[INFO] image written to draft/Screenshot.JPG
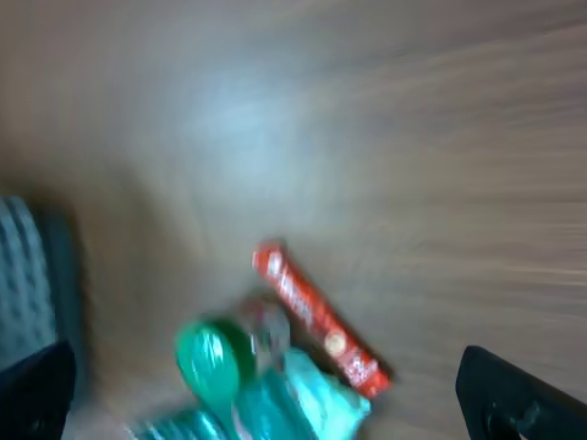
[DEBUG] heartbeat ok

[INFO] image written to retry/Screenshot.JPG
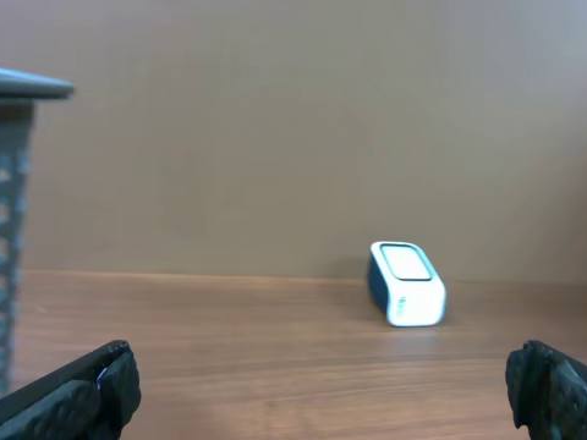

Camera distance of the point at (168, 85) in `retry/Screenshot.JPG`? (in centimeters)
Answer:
55.3 centimetres.
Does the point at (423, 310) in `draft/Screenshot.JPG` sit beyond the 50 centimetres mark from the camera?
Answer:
Nope.
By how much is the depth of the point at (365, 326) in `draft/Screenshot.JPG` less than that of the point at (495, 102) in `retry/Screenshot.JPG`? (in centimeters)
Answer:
30.4 centimetres.
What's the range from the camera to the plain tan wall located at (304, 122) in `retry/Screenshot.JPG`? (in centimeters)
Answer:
59.8 centimetres.
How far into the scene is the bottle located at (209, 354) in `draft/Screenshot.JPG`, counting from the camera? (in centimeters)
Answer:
30.4 centimetres.
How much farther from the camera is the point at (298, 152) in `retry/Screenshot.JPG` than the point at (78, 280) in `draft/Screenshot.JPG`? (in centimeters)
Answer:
9.8 centimetres.
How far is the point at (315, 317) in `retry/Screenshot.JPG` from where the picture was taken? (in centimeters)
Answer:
56.0 centimetres.
